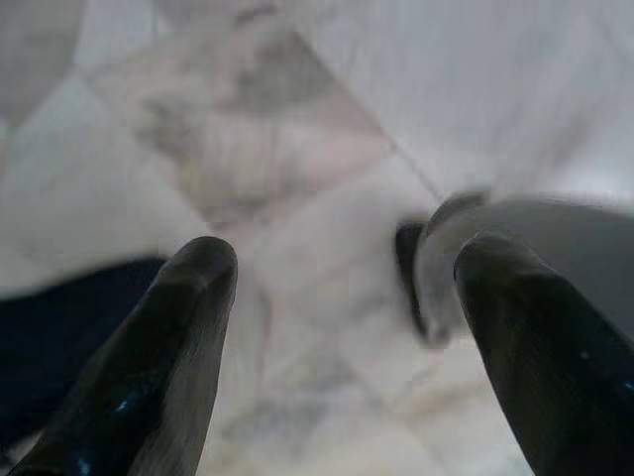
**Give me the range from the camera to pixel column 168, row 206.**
0.632 m

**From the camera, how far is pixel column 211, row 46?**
0.586 m

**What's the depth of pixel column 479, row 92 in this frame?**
0.560 m

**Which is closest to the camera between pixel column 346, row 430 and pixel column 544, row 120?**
pixel column 544, row 120

